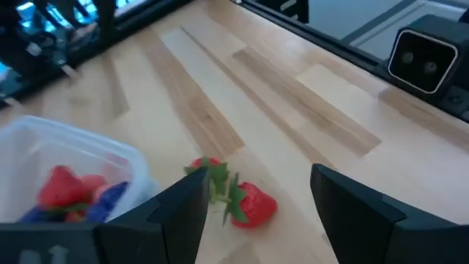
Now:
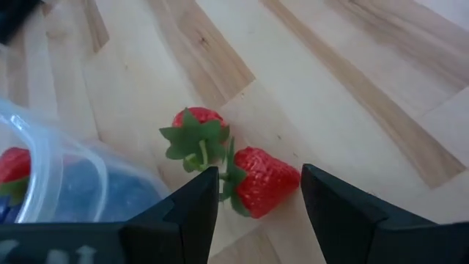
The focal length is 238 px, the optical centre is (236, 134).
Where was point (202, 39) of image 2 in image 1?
[207, 116]
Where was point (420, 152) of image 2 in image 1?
hidden
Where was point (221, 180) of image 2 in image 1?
[225, 203]
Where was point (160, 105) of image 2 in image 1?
[171, 159]
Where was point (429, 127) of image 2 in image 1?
[348, 175]
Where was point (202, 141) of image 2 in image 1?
[212, 178]
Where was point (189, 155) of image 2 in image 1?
hidden
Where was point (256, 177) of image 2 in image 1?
[251, 198]
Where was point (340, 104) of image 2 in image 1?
[299, 162]
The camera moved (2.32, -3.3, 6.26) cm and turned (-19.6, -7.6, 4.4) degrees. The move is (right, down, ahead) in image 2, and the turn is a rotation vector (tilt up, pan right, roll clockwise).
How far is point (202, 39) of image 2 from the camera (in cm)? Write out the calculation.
Match in image 1: (207, 116)
Lens distortion: small
Without the rotation = (207, 116) rotated by (19.6, 7.6, -4.4) degrees = (233, 30)
Parallax in x = 233 - 202 = 31 px
Pixels from centre = 233 - 236 = -3 px
Depth = (focal length · move right - pixels from centre · move ahead) / parallax = (238 · 2.32 - (-3) · 6.26) / 31 = (552.16 - (-18.78)) / 31 = 570.94 / 31 = 18.4 cm
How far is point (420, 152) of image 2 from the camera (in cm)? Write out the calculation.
Match in image 1: hidden, so can't triangulate
Depth ≈ 10.2 cm
